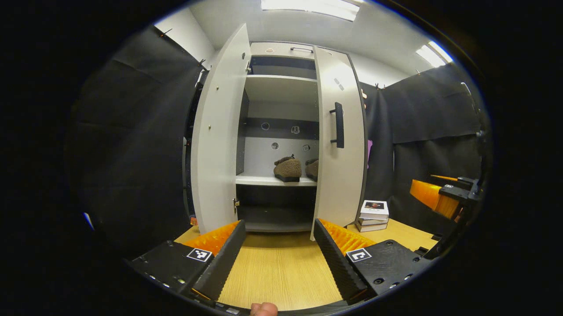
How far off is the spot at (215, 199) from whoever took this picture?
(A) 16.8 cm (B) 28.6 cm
B
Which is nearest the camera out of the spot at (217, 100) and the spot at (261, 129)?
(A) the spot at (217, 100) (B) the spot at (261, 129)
A
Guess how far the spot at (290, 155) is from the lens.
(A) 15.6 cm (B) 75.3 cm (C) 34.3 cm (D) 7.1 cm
B
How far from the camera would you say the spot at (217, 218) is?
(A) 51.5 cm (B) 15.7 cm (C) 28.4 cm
C
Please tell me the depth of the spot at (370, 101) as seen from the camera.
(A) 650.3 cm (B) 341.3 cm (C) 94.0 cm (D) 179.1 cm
C
